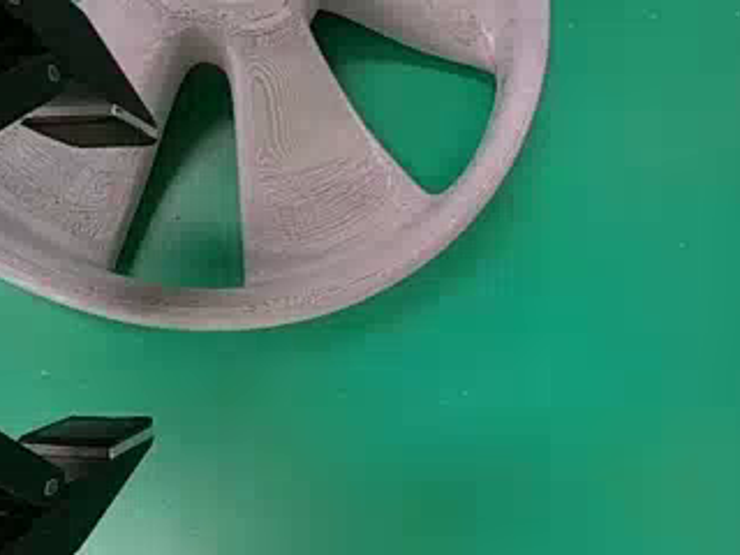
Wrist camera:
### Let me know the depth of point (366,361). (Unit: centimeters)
The camera is 25.2cm from point (366,361).

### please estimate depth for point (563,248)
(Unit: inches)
The depth is 11.1in.

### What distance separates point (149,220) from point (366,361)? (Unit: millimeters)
Close to 124mm.

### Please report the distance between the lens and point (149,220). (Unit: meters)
The camera is 0.233m from point (149,220).

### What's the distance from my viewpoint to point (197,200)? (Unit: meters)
Looks like 0.238m.

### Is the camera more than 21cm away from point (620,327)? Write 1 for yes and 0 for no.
1

